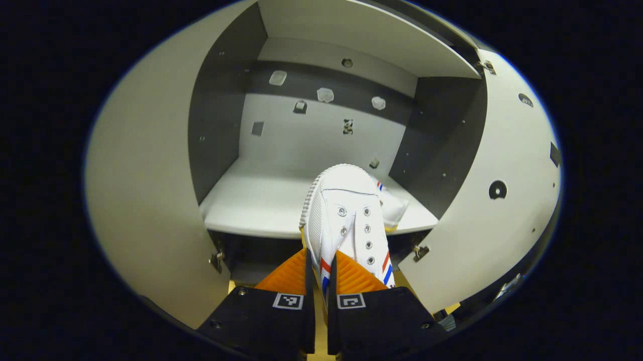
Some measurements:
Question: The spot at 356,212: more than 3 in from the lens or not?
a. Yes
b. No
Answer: a

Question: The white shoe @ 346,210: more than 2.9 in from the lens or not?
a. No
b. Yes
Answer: b

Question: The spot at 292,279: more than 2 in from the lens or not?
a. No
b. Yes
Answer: b

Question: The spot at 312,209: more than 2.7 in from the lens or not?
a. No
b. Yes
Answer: b

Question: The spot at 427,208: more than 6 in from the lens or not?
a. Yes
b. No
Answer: a

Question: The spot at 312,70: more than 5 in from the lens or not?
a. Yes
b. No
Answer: a

